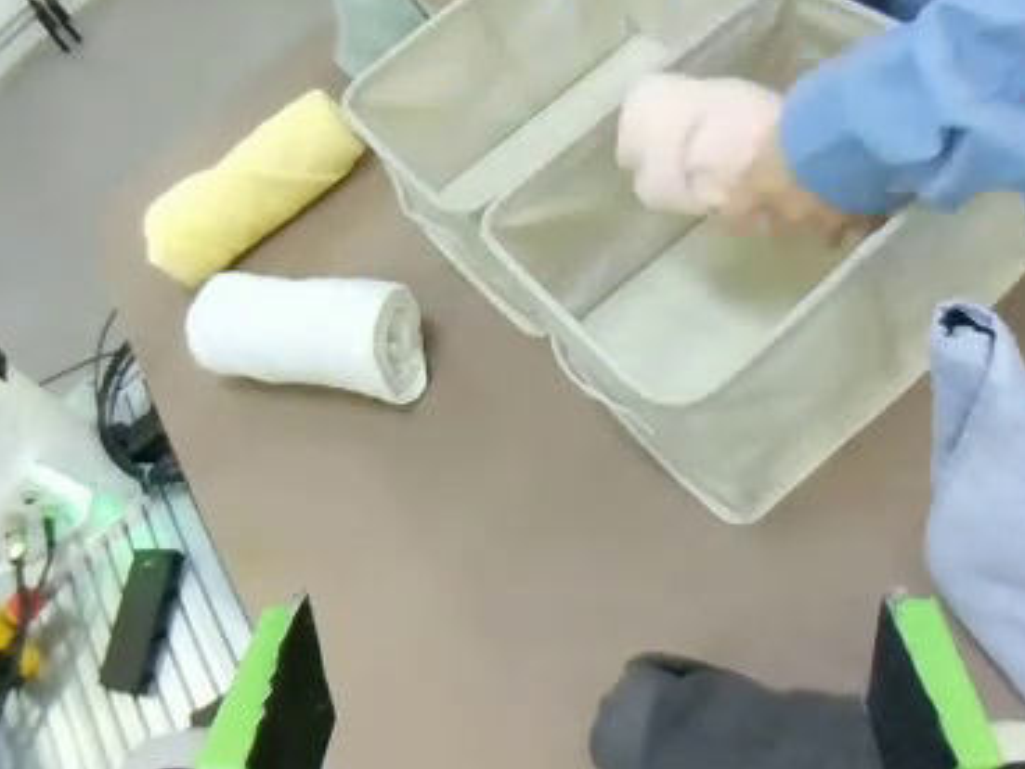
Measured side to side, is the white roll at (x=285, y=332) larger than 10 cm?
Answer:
no
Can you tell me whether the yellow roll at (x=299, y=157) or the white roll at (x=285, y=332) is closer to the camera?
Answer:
the white roll
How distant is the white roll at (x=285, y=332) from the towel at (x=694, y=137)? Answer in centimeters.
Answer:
36 cm
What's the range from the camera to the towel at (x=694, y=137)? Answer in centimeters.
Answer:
56 cm
